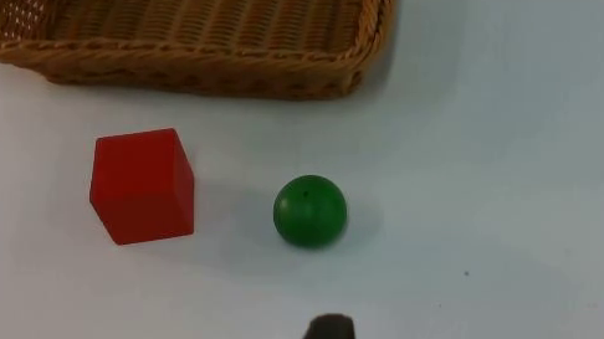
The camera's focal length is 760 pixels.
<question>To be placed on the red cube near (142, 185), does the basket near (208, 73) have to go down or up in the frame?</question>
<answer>Down.</answer>
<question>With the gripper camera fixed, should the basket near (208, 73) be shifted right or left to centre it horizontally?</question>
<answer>Right.</answer>
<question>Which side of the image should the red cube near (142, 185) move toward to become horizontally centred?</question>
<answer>Right.</answer>
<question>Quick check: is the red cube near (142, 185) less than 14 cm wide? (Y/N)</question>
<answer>Y.</answer>
